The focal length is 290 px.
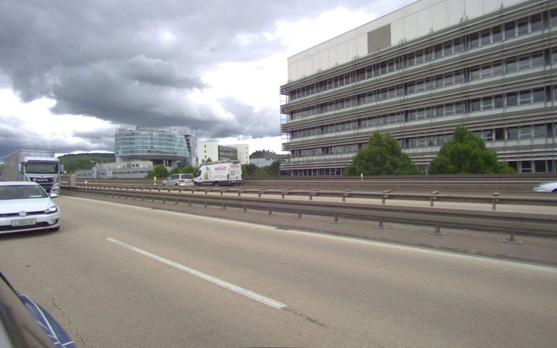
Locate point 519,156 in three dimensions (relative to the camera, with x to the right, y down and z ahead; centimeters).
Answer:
(3078, -205, 3626)

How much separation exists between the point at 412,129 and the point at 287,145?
2654 centimetres

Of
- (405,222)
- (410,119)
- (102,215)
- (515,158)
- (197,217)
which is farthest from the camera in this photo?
(410,119)

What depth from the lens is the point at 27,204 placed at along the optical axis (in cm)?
877

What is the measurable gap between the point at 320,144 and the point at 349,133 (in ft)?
22.4

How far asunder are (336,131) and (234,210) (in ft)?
156

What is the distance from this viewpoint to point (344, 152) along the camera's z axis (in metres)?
55.3

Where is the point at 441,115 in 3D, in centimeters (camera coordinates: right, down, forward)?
(2471, -822, 4267)

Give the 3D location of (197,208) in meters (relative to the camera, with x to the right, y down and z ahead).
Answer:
(-3.39, 1.54, 12.73)

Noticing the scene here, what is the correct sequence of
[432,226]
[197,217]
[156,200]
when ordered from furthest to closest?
[156,200] > [197,217] > [432,226]

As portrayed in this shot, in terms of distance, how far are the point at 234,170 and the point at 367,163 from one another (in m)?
13.6

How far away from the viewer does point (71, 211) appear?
1362 cm

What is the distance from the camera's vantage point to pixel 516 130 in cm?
3683

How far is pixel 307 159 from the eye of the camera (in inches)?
2445

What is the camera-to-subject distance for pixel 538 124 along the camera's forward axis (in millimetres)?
35014

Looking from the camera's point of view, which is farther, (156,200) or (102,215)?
(156,200)

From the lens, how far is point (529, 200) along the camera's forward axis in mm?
6709

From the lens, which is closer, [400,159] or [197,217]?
[197,217]

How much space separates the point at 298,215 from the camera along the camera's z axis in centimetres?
954

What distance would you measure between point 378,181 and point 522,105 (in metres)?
28.3

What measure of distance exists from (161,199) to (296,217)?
10.8 metres

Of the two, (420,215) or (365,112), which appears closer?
(420,215)

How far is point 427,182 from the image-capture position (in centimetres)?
1965
